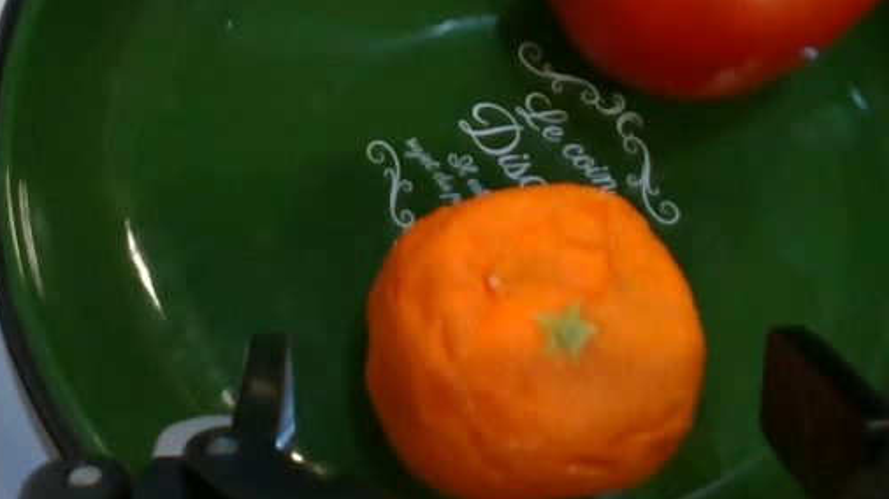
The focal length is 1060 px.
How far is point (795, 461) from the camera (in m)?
0.162
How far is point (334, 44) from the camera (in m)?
0.256
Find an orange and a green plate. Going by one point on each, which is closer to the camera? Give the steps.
Orange: at (534, 362), depth ~ 18.1 cm
Green plate: at (278, 43), depth ~ 25.6 cm
Comparison: 18.1 < 25.6
Closer: orange
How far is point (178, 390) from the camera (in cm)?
22.1
